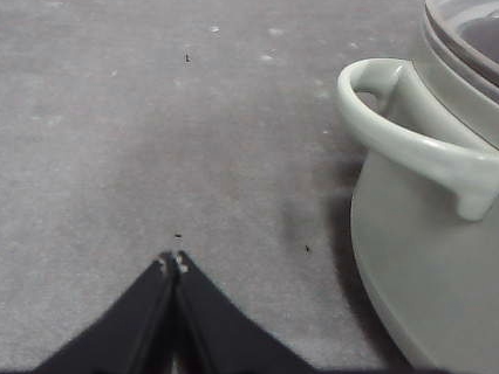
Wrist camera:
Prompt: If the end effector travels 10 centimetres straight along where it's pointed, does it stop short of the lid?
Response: yep

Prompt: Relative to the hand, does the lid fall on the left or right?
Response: right

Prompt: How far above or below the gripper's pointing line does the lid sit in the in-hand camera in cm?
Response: up 5.1

